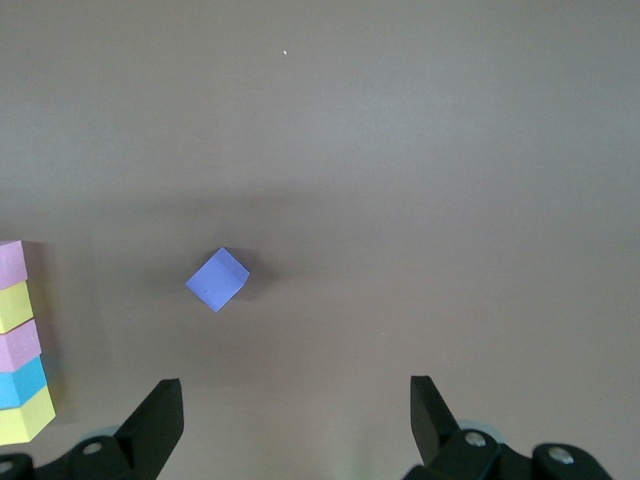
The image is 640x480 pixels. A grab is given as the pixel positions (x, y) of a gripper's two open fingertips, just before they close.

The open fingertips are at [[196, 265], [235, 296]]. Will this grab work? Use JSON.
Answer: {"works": true}

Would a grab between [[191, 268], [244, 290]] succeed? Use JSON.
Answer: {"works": true}

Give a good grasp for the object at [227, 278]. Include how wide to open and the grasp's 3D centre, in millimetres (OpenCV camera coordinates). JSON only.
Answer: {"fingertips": [[201, 259], [236, 296]], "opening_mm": 75, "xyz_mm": [-154, 56, 577]}

